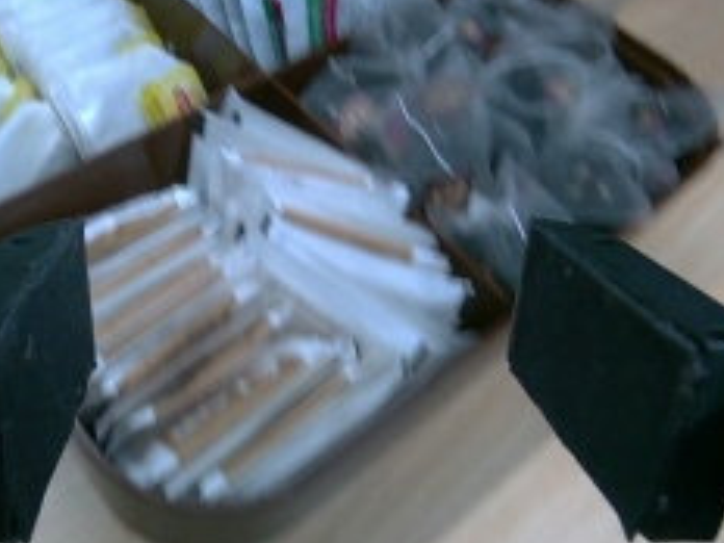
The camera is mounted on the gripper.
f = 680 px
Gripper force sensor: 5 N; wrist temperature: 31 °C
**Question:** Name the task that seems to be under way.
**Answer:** Possibly picking a packet from a divided tray.

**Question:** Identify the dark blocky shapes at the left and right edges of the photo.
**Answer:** They are most likely the gripper's two fingers.

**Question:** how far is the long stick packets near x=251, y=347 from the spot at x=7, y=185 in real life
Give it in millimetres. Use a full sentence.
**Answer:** The estimated distance from the long stick packets near x=251, y=347 to the spot at x=7, y=185 is 112 mm.

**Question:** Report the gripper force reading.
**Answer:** The gripper force reading is 5 N.

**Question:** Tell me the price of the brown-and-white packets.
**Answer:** Can't tell from the photo.

